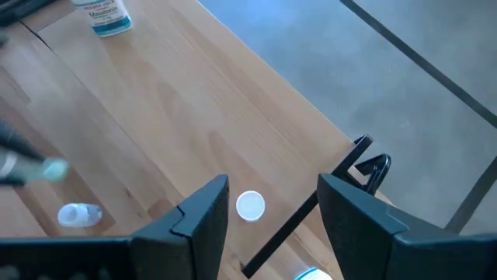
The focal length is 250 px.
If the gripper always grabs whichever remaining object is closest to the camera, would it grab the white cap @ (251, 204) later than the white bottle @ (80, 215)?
no

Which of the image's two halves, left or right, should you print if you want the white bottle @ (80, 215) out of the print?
right

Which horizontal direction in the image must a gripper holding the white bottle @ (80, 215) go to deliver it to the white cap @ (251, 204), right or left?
right

